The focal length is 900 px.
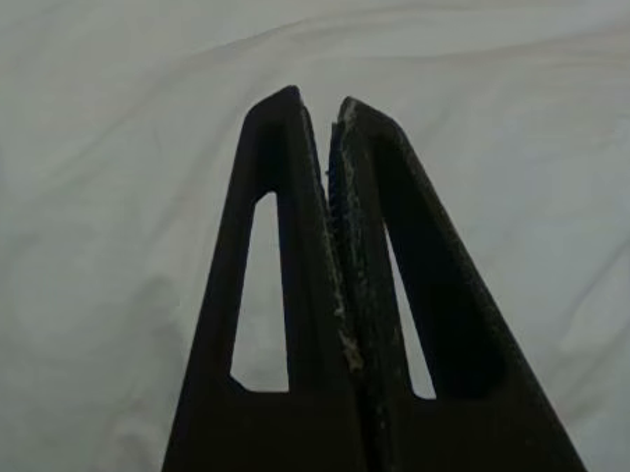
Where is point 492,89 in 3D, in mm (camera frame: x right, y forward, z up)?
(81, 417, 68)

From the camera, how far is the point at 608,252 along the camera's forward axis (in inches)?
14.88

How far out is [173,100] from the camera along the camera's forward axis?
0.416m

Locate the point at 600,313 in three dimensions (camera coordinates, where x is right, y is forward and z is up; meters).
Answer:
(0.115, 0.376, -0.031)

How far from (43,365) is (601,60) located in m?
0.296

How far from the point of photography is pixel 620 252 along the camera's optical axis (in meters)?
0.379

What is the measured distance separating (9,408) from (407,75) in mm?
237

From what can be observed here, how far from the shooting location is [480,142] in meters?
0.400

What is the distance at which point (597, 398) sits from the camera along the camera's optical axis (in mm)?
387

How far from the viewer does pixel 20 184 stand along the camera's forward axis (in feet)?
1.300

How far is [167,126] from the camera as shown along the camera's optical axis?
409 mm

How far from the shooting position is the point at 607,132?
407mm

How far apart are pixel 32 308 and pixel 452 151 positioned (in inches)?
7.70

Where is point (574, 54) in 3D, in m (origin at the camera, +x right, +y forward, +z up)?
(0.125, 0.439, 0.089)

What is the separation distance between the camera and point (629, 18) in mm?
467
